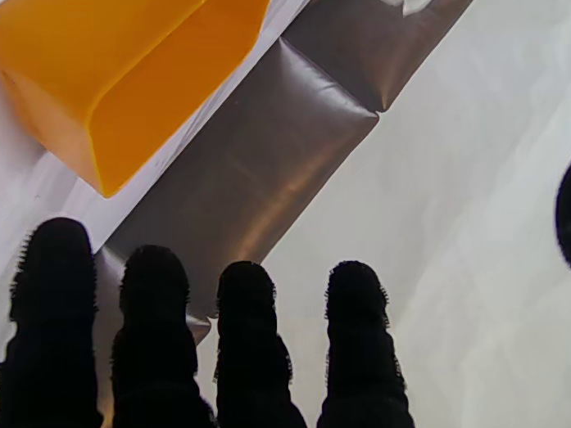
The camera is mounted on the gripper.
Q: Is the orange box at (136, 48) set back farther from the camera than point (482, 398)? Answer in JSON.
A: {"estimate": false}
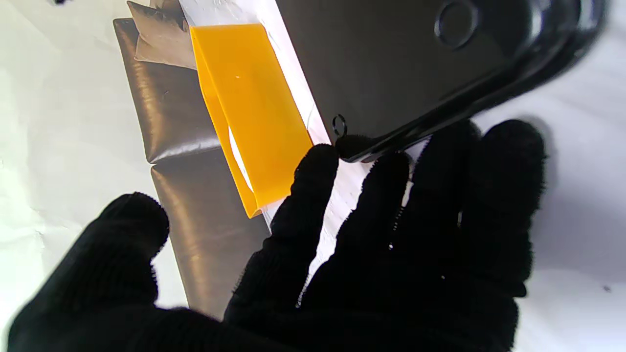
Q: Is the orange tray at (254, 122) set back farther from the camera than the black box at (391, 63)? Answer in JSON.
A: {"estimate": true}
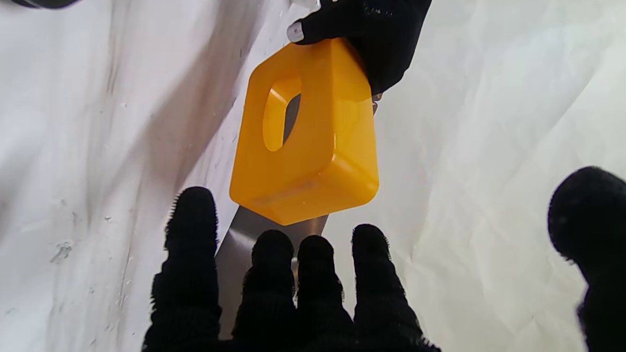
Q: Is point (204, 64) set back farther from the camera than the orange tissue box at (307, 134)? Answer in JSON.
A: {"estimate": true}
